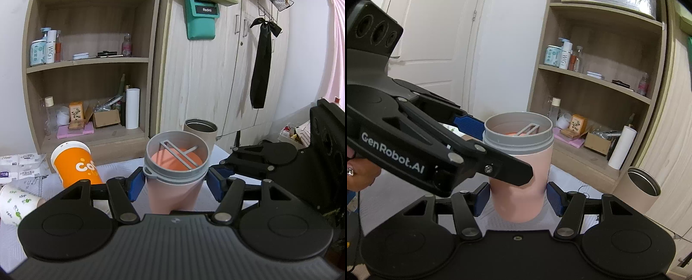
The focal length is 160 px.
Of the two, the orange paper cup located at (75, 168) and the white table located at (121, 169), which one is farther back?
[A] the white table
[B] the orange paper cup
[A] the white table

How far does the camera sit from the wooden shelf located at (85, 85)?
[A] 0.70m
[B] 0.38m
[A] 0.70m

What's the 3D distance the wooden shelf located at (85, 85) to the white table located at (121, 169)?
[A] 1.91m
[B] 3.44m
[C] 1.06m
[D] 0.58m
[D] 0.58m

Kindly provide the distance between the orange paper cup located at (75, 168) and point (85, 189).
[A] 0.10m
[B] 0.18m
[B] 0.18m

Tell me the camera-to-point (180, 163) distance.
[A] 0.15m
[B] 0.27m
[A] 0.15m

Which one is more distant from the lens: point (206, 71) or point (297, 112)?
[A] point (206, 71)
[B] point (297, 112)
[B] point (297, 112)

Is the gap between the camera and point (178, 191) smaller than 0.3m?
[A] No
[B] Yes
[B] Yes

